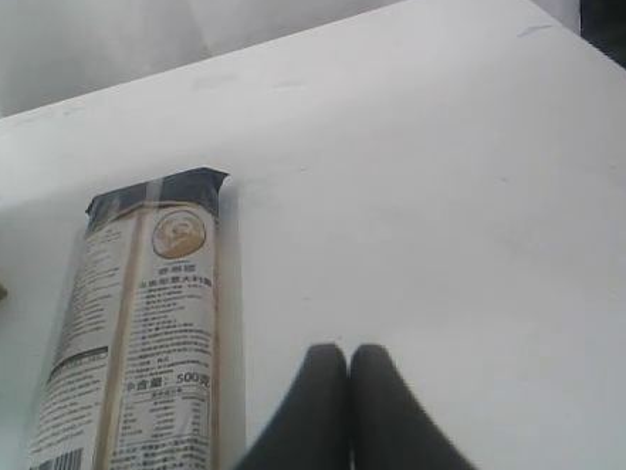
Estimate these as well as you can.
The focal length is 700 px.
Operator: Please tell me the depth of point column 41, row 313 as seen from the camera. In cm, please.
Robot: 45.8 cm.
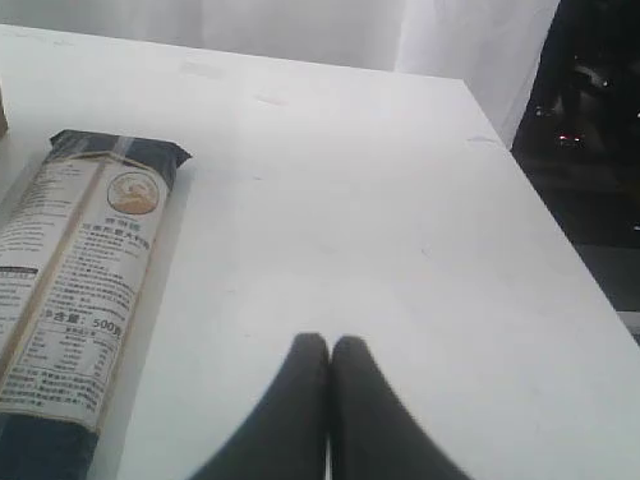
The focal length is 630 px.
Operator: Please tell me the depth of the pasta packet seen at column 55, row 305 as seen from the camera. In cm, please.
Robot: 31.9 cm.
